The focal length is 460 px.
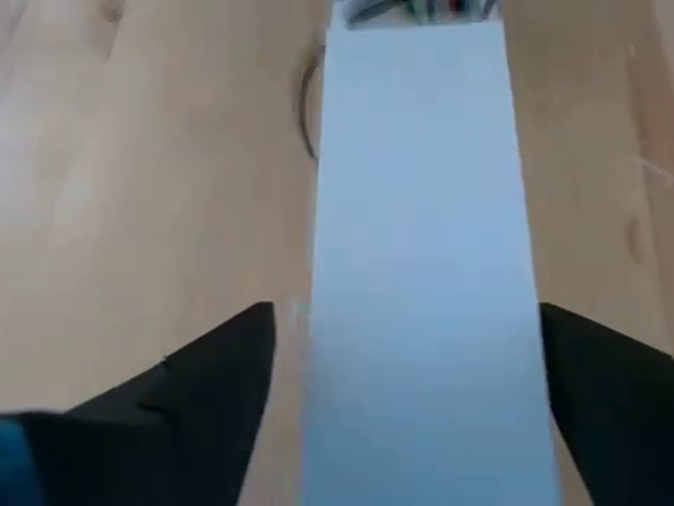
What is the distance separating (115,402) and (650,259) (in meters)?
0.15

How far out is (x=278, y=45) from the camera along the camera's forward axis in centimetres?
19.5

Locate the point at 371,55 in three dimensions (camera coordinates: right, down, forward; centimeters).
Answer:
(0.9, -5.1, 11.8)

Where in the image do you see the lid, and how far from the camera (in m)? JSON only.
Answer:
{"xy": [419, 211], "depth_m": 0.103}

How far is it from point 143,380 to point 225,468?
2.2 centimetres

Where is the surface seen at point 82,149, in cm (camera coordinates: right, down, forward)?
(-10.3, -4.2, 19.1)

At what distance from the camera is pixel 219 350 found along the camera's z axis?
8.0cm

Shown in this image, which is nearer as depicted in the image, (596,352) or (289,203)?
(596,352)

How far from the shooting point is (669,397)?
0.209ft

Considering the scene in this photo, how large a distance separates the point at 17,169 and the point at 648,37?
0.26 metres

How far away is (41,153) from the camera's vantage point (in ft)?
0.63

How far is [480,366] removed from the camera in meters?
0.09

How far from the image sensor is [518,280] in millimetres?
94

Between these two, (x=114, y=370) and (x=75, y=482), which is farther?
(x=114, y=370)

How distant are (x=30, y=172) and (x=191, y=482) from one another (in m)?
0.17

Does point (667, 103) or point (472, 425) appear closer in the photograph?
point (472, 425)

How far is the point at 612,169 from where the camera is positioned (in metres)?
0.15

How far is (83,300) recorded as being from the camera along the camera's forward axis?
6.62 inches
